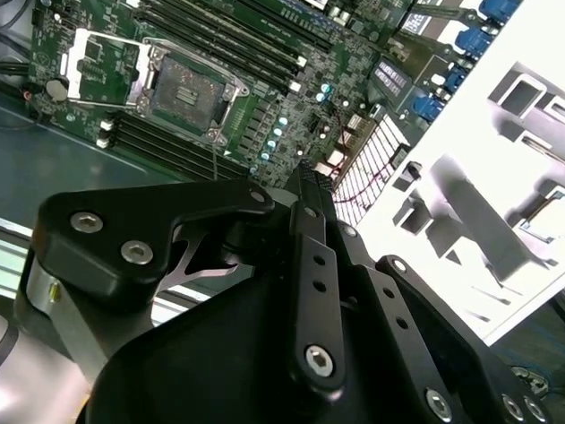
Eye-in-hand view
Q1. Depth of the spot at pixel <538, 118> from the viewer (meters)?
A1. 0.348 meters

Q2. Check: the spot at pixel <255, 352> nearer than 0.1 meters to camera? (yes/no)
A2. Yes

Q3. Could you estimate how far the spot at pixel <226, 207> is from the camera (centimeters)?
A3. 10.1 centimeters

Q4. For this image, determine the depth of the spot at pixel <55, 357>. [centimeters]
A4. 40.5 centimeters

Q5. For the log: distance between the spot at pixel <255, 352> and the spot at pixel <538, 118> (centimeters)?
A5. 40.0 centimeters

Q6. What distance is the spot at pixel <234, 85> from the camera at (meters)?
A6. 0.327 meters

